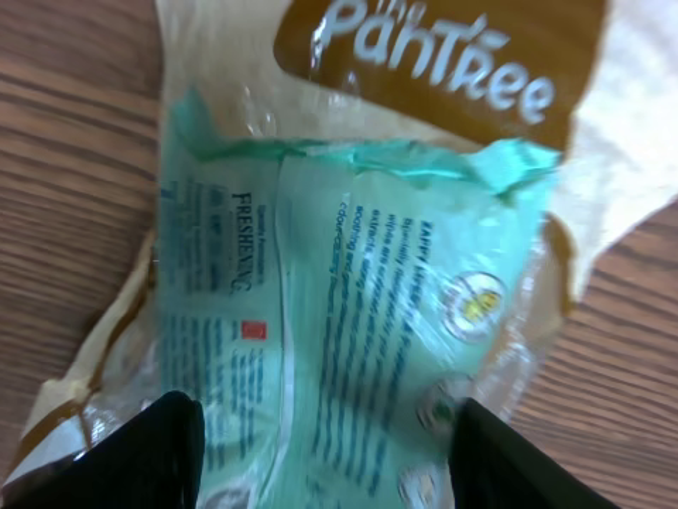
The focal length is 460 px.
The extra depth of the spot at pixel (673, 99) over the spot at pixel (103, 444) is 2.8 inches.
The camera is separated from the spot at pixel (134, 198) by 5.4 inches.
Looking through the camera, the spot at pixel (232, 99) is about 4.8 inches away.
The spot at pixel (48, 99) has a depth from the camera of 5.1 inches.
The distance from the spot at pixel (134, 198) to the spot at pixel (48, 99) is 1.4 inches.
